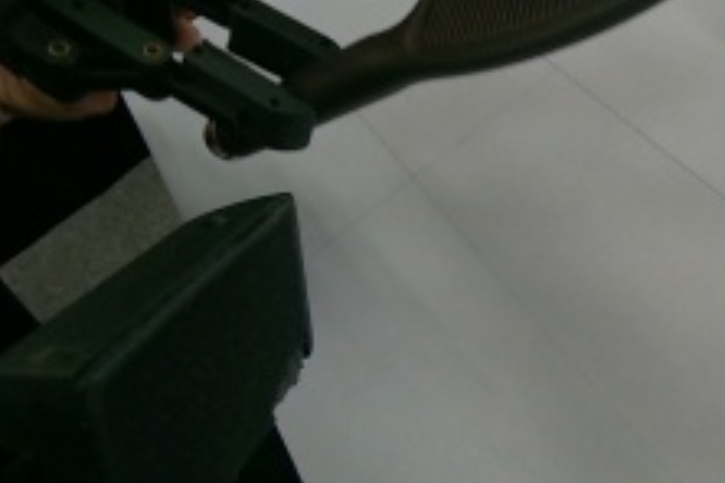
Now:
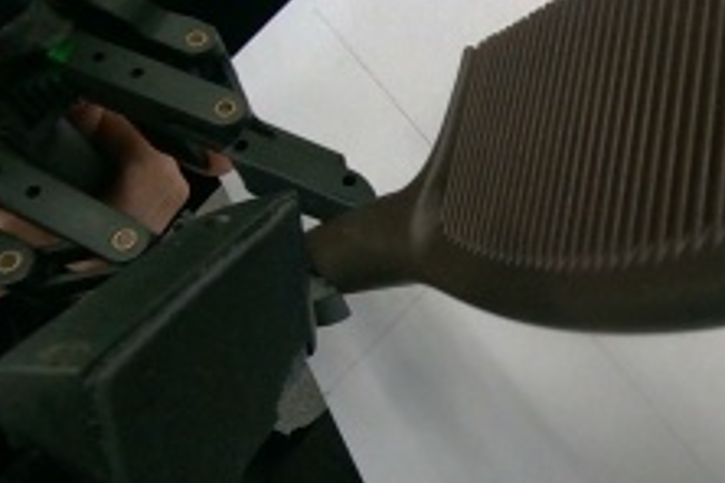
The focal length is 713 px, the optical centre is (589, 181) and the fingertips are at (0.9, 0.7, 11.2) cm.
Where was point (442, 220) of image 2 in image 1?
[426, 37]
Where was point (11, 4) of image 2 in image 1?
out of view
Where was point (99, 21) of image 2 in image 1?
out of view
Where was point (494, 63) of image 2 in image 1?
out of view
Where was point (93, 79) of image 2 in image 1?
out of view
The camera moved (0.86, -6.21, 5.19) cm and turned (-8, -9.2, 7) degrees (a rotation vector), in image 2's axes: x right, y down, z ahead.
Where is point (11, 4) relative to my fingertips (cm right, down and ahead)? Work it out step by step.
Same point in image 1: out of view, so can't triangulate
Depth: about 16.6 cm
Right of the camera: about -13.6 cm
Down from the camera: about -4.2 cm
From the fingertips = (right, down, depth) - fingertips = (-13.6, -4.2, 16.6) - (0.9, 0.7, 11.2) = (-14.5, -4.9, 5.4) cm
Is that point where the fingertips would close? no
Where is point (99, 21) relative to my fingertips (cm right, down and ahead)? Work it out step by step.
Same point in image 1: out of view, so can't triangulate
Depth: about 17.6 cm
Right of the camera = (x - centre x) * depth / focal length = (99 - 589) * 17.6 / 713 = -12.1 cm
Down from the camera = (y - centre y) * depth / focal length = (21 - 181) * 17.6 / 713 = -3.9 cm
From the fingertips = (right, down, depth) - fingertips = (-12.1, -3.9, 17.6) - (0.9, 0.7, 11.2) = (-13.0, -4.6, 6.4) cm
Is that point where the fingertips would close? no
